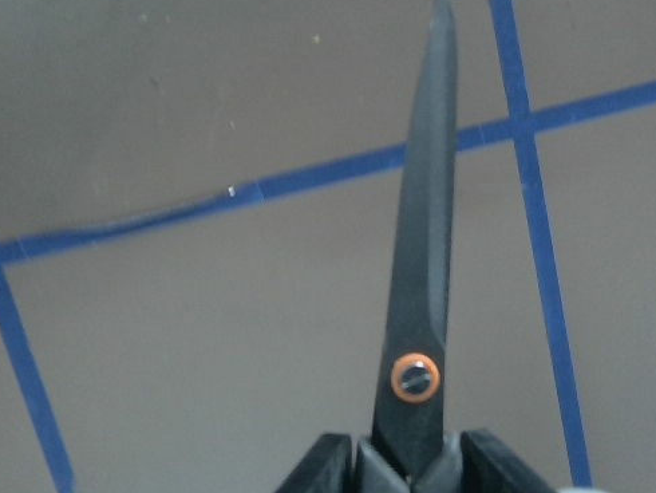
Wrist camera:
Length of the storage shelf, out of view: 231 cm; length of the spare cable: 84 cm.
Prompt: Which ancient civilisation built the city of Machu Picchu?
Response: Machu Picchu was built by the Inca.

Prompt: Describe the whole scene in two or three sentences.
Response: A dark, pointed pair of what look like closed scissor blades, with a screw in an orange ring, extends up from dark gripper-like parts at the bottom edge. Behind it is a plain greyish surface marked with crossing blue lines that look like tape. A few small pale specks are scattered on the surface near the top left.

Prompt: How long would a straight line from the dark closed blades at 421,252 to the surface at 557,407 be (millimeters)?
Response: 201 millimeters

Prompt: Are the camera and the surface at 557,407 more than 600 millimeters apart?
Response: nope

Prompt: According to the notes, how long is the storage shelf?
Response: The storage shelf is 231 cm long.

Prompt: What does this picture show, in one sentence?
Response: It shows a dark, tapered blade-like tool with an orange-ringed screw above a grey surface crossed by blue lines.

